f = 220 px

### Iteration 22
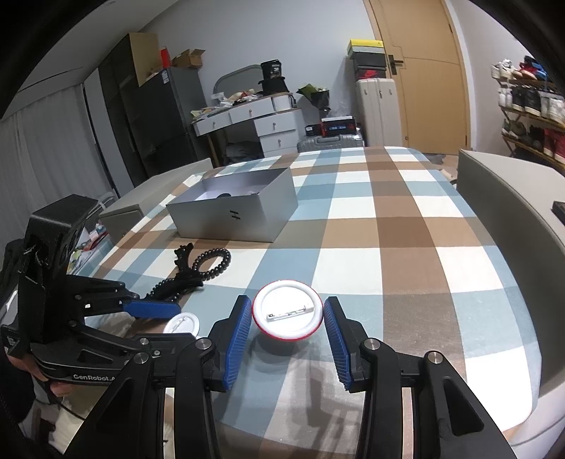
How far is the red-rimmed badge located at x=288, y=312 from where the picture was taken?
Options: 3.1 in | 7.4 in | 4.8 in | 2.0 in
4.8 in
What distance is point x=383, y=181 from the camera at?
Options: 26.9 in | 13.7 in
13.7 in
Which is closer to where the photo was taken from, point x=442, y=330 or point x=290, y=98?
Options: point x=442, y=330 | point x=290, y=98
point x=442, y=330

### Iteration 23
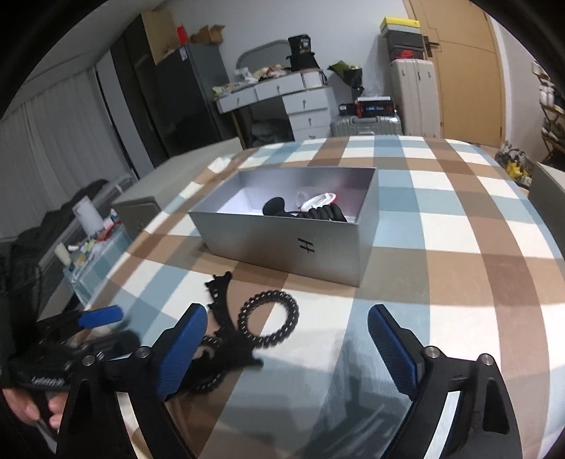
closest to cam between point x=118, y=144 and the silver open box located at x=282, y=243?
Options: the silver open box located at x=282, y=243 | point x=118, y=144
the silver open box located at x=282, y=243
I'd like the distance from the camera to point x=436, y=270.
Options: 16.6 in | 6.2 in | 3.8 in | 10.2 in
6.2 in
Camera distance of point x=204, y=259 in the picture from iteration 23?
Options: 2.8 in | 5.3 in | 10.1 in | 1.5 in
10.1 in
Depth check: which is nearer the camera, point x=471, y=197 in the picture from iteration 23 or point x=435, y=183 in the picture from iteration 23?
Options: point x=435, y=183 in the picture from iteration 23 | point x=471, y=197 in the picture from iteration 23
point x=471, y=197 in the picture from iteration 23

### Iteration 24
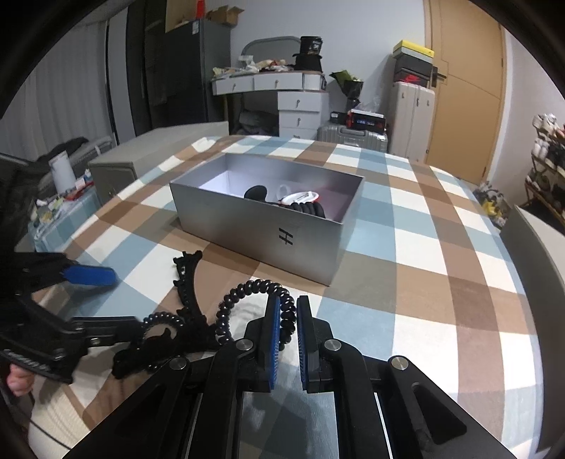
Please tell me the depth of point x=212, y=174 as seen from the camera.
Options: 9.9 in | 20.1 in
9.9 in

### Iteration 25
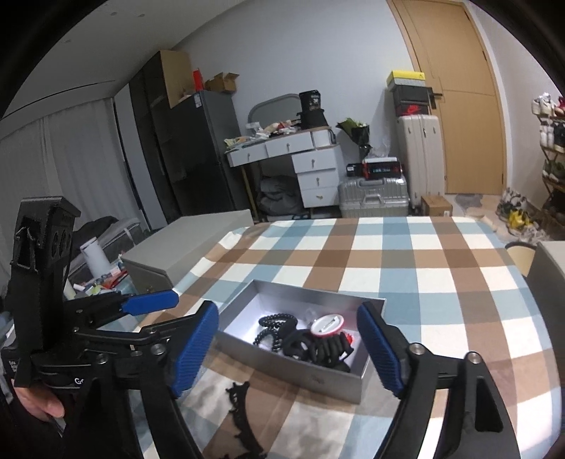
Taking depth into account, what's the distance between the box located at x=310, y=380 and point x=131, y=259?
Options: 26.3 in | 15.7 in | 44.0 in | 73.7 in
26.3 in
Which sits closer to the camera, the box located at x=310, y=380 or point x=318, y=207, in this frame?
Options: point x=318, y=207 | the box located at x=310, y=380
the box located at x=310, y=380
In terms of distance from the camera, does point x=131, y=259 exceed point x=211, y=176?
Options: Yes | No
No
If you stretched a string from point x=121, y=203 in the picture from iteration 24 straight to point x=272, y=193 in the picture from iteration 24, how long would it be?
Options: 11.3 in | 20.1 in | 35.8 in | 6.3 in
11.3 in

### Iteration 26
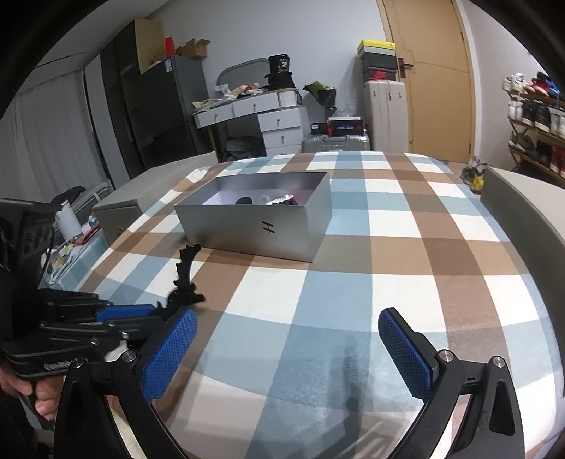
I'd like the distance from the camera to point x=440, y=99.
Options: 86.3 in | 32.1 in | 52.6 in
52.6 in
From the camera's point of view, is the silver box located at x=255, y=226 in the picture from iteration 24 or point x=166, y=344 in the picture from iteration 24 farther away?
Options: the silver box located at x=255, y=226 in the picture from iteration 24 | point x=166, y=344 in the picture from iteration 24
the silver box located at x=255, y=226 in the picture from iteration 24
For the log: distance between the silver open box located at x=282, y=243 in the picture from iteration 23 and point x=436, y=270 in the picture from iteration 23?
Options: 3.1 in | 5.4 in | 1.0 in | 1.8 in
5.4 in

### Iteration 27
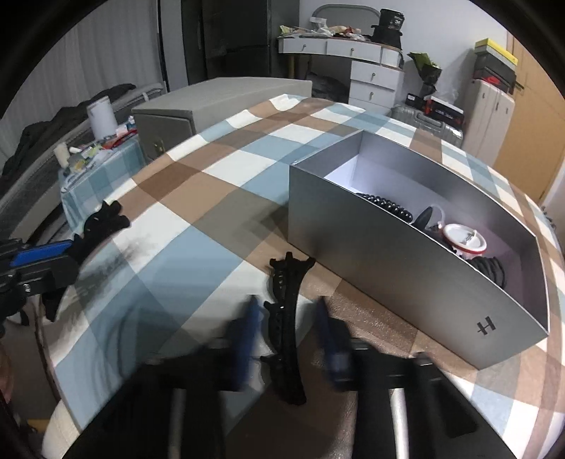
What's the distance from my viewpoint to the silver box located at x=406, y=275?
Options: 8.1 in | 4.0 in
4.0 in
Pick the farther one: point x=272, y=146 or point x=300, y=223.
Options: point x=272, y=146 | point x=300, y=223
point x=272, y=146
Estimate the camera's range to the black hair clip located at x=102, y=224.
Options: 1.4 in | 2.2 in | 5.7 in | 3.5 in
3.5 in
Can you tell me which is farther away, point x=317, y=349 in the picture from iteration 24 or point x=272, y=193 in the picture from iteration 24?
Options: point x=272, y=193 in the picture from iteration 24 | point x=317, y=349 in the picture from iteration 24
point x=272, y=193 in the picture from iteration 24
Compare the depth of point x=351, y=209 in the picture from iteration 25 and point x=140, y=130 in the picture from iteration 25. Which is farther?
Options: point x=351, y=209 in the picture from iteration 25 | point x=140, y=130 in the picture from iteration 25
point x=140, y=130 in the picture from iteration 25
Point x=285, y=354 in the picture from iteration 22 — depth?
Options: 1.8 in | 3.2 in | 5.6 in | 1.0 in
5.6 in
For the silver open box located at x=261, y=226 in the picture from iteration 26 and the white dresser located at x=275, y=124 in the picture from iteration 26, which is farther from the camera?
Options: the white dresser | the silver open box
the white dresser
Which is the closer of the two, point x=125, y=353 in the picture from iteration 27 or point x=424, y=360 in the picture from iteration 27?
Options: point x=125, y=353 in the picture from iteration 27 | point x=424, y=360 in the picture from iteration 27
point x=424, y=360 in the picture from iteration 27
